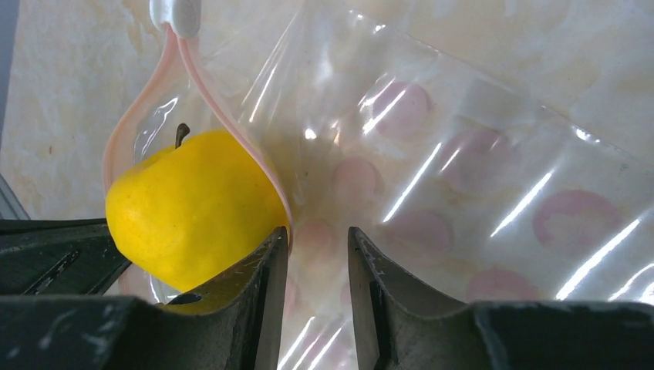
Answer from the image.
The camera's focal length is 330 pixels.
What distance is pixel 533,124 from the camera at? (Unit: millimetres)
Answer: approx. 124 millimetres
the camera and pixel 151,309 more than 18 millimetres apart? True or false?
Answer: true
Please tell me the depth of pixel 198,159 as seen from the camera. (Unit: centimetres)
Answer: approx. 13.9 centimetres
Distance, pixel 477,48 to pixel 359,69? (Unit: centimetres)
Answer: approx. 5.2 centimetres
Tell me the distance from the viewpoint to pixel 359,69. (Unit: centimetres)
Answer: approx. 15.8 centimetres
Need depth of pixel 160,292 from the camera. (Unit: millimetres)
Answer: approx. 258 millimetres
